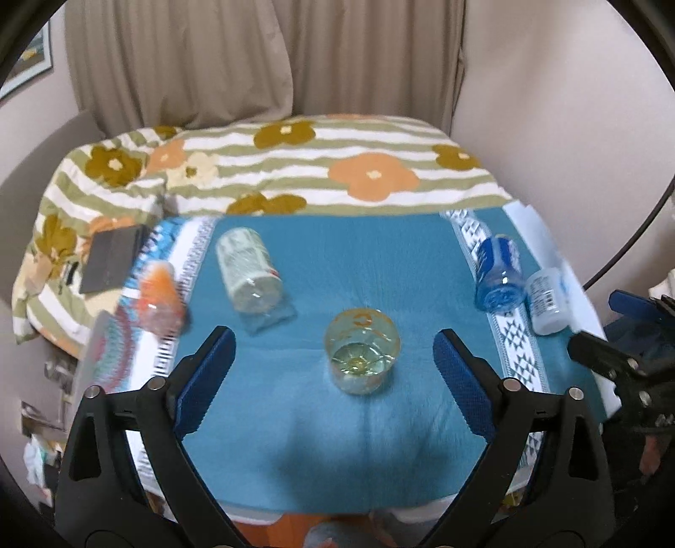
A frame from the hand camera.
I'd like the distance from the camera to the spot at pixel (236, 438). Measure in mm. 202
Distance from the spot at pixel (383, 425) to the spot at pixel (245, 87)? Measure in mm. 1425
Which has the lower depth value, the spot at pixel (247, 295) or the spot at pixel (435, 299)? spot at pixel (247, 295)
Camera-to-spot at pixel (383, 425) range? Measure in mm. 216
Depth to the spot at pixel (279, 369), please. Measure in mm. 256
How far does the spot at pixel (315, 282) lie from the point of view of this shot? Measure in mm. 329
